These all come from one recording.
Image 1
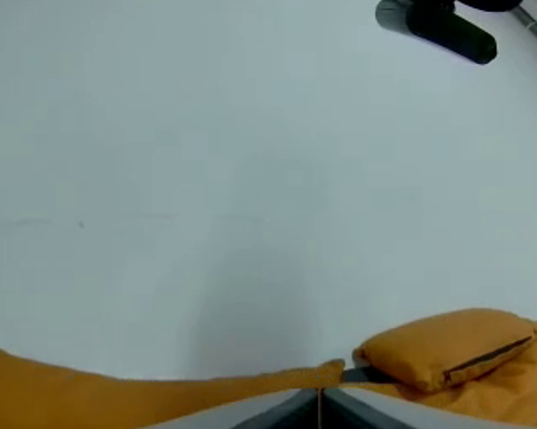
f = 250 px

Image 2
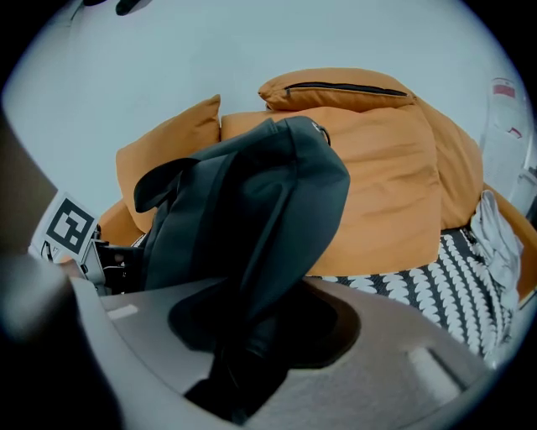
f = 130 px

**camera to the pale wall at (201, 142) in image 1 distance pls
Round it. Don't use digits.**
forty-seven centimetres

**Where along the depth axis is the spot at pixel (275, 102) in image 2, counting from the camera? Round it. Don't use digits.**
nineteen centimetres

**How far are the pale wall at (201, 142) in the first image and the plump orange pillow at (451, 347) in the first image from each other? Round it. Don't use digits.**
fifty-four centimetres

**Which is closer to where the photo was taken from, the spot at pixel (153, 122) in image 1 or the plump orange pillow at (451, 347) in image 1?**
the plump orange pillow at (451, 347) in image 1

